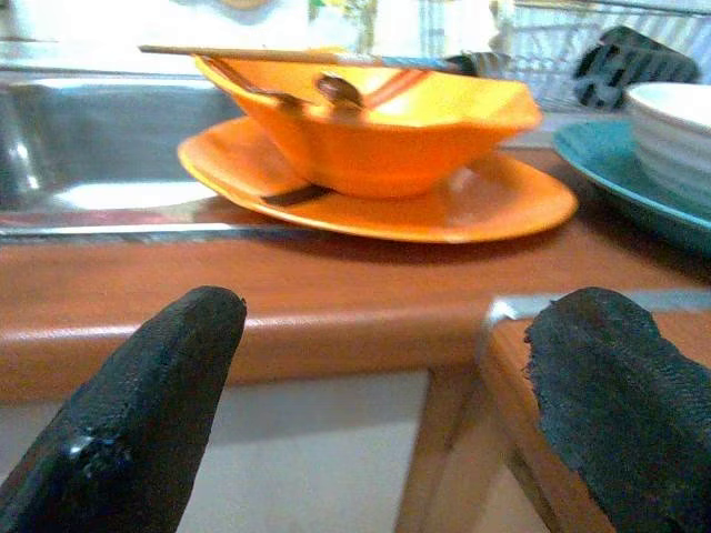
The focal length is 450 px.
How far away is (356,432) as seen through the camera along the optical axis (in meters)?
0.25

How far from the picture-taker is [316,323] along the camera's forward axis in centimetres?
17.8

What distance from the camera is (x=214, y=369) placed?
86 millimetres

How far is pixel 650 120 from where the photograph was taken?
0.774 ft

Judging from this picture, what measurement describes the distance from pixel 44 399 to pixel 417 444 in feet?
0.64

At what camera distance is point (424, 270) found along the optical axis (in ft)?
0.68

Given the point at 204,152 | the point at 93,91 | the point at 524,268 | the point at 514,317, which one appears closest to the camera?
the point at 514,317

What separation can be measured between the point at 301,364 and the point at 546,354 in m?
0.11

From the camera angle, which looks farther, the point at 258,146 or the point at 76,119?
the point at 76,119

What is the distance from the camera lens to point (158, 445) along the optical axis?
6.4cm

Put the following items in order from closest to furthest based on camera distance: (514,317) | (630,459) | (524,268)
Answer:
(630,459), (514,317), (524,268)

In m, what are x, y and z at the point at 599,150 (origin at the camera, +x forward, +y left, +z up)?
(0.320, -0.176, 0.081)

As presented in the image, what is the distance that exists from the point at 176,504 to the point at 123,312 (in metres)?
0.12

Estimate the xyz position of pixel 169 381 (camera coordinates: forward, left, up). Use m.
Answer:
(0.068, 0.028, -0.018)

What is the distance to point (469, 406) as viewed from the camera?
9.46 inches

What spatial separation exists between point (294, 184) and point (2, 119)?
448mm

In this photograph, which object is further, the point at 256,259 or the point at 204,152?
the point at 204,152

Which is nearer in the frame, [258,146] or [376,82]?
[258,146]

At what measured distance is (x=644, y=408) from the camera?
0.211 ft

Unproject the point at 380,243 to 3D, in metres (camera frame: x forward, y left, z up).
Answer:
(0.225, -0.013, 0.009)

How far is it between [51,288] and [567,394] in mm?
187

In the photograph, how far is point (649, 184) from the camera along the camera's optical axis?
11.21 inches

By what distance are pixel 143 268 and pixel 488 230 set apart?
15.9 cm
